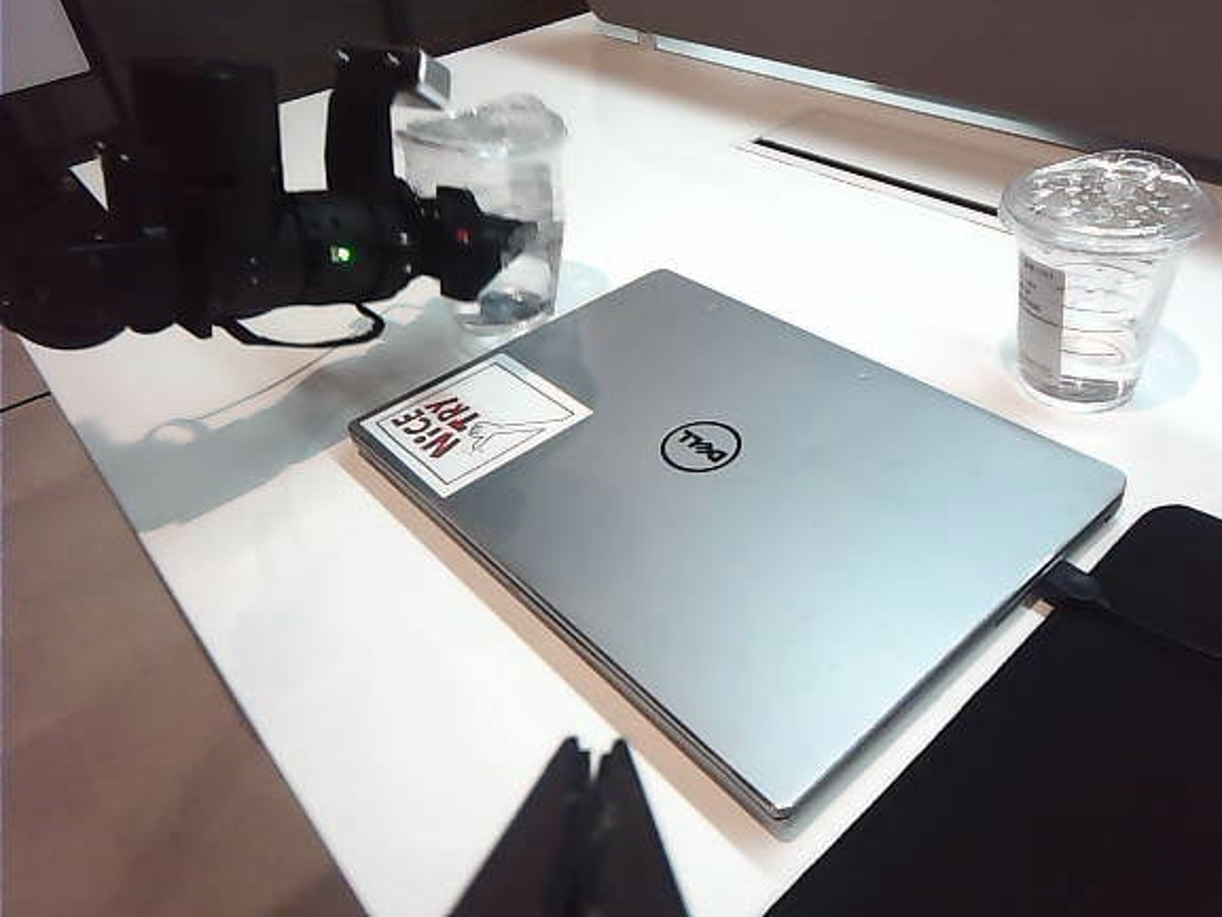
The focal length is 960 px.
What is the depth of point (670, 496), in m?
0.446
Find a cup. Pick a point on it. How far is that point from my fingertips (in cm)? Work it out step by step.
Where the fingertips would meet: at (599, 780), depth ≈ 9.6 cm
Cup: at (1104, 223), depth ≈ 44.8 cm
Forward = object depth − fingertip depth = 44.8 − 9.6 = 35.2 cm
Right of the fingertips ≈ 20.1 cm
Down from the fingertips ≈ -12.1 cm
Total distance = √(forward² + right² + down²) = √(35.2² + 20.1² + (-12.1)²) = 42.3 cm
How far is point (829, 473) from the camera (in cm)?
45.0
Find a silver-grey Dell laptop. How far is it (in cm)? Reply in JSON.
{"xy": [755, 519], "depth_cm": 42.9}
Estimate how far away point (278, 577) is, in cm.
45.0
